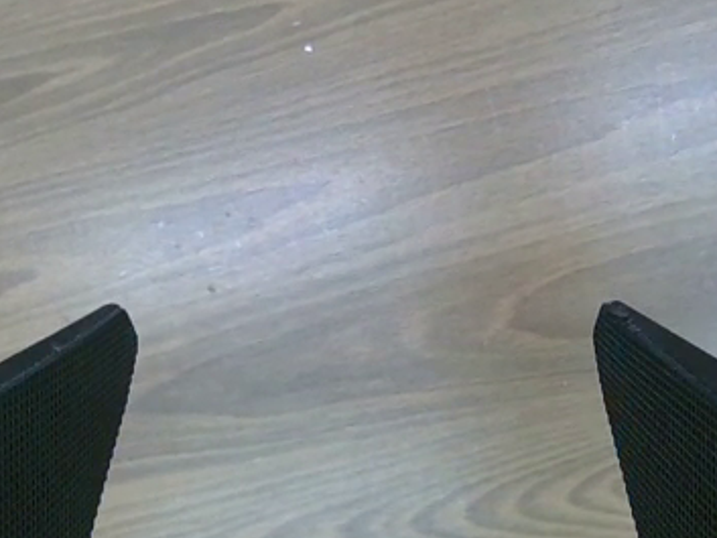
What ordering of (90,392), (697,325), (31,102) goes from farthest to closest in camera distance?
(31,102) → (697,325) → (90,392)

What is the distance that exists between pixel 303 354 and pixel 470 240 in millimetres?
80

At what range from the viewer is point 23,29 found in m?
0.338

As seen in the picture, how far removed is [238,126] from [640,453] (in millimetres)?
228

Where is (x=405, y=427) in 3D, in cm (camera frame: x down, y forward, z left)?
(6.0, 31.0, -1.8)

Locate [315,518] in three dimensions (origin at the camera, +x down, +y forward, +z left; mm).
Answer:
(98, 322, 17)

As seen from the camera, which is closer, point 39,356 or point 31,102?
point 39,356

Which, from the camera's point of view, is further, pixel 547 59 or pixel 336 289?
pixel 336 289

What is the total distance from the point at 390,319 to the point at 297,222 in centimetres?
5.3

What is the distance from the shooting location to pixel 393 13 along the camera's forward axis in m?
0.299

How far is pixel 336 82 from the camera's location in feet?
1.005

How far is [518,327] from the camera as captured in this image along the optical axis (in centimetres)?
29.6

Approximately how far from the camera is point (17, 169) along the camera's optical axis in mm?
343

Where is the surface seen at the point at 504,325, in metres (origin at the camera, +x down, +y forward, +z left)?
(0.021, 0.297, -0.055)

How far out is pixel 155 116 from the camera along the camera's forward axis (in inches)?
12.83

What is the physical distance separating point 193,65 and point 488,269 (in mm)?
143

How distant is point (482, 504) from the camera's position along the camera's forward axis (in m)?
0.305

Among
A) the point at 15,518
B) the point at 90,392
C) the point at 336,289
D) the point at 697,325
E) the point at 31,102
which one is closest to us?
the point at 15,518

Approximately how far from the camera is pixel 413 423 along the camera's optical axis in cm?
30.9

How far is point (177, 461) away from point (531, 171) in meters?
0.184

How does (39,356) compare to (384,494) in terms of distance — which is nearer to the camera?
(39,356)

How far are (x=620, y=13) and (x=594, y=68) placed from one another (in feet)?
0.071

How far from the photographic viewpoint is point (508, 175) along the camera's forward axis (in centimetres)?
29.3
